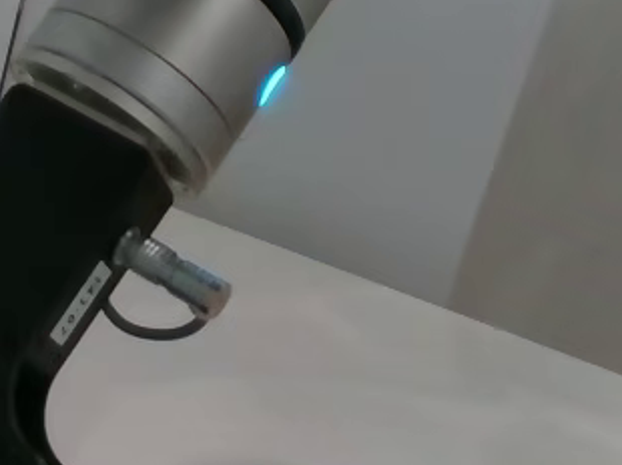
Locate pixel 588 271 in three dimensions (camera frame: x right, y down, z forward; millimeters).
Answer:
(452, 63, 2052)

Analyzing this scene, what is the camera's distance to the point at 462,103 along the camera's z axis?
36.24 inches

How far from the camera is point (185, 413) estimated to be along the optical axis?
0.606 m

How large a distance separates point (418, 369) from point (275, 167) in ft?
0.779

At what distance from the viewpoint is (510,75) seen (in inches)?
35.99

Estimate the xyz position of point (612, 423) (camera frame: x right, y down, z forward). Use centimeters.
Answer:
(18.8, 11.9, 79.1)

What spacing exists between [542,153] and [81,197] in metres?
1.755

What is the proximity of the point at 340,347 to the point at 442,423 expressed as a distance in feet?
0.308

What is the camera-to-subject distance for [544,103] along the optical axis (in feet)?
6.437

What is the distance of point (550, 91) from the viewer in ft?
6.413

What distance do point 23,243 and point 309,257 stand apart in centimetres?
67.3

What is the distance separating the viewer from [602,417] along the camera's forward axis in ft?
2.602

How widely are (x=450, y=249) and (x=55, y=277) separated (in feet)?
2.237

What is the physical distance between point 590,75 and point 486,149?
1.074 m

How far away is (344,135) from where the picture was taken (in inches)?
36.77

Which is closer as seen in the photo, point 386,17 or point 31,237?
point 31,237

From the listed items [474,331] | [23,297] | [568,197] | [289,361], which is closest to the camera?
[23,297]

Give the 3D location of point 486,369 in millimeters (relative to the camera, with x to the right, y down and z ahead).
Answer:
(114, 89, 815)

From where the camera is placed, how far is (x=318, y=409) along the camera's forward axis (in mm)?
664

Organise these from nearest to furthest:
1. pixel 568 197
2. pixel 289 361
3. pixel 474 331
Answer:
pixel 289 361, pixel 474 331, pixel 568 197

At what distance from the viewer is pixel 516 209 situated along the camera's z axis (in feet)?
6.635

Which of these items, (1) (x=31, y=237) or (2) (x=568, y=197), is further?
(2) (x=568, y=197)

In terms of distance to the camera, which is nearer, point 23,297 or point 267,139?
point 23,297
